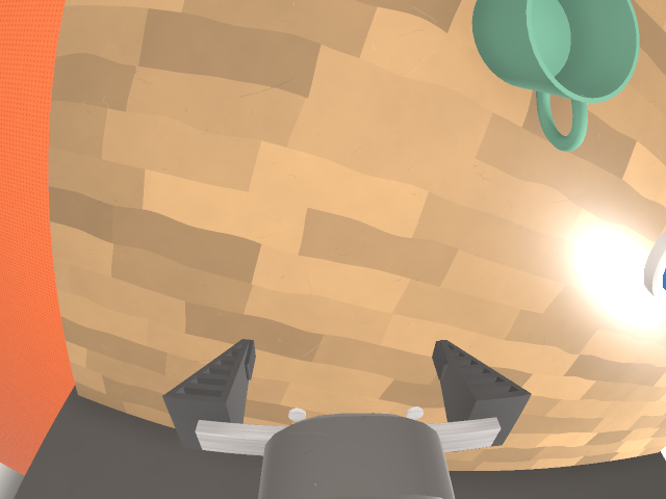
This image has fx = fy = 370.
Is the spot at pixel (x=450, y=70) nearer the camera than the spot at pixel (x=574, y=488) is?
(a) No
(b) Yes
(b) Yes
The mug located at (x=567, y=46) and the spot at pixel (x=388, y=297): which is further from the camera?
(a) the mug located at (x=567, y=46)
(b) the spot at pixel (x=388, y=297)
(b) the spot at pixel (x=388, y=297)
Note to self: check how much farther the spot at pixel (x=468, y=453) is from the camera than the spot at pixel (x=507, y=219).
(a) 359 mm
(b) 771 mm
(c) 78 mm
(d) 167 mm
(d) 167 mm
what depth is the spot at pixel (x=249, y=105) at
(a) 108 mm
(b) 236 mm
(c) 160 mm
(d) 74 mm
(b) 236 mm
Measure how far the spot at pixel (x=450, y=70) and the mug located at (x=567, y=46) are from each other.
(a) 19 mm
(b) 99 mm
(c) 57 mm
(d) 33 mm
(b) 99 mm
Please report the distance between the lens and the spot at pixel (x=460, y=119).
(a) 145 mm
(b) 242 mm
(b) 242 mm
